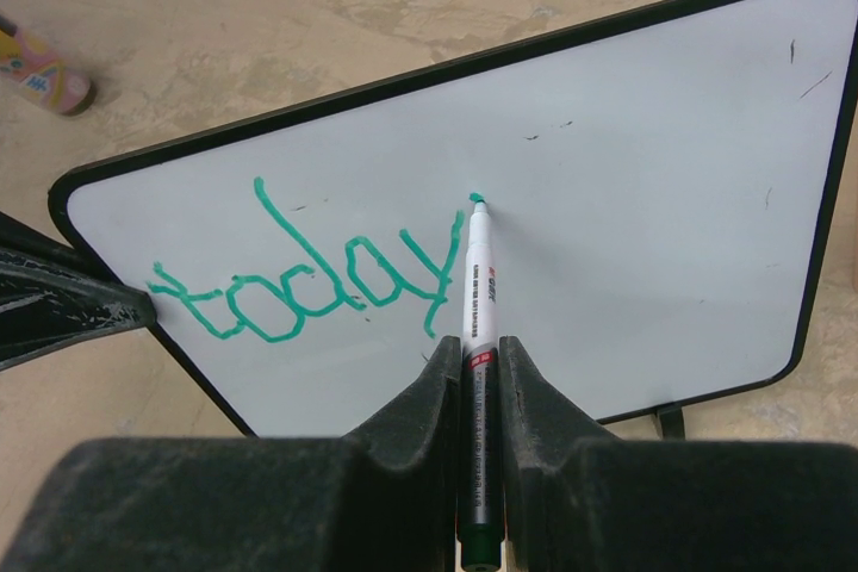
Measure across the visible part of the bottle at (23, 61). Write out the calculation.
Physical span ~ 3.8 cm
Opposite edges: (10, 79), (41, 40)
Apparent span = sqrt((41 - 10)**2 + (79 - 40)**2) = 50 px
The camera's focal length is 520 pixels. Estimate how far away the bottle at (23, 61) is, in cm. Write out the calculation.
Depth = focal length * physical span / apparent span = 520 * 3.8 / 50 = 39.5 cm
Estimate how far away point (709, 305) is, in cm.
24.7
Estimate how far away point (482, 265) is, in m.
0.171
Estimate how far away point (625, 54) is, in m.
0.174
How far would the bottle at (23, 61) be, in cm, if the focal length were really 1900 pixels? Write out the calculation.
Depth = focal length * physical span / apparent span = 1900 * 3.8 / 50 = 144.4 cm
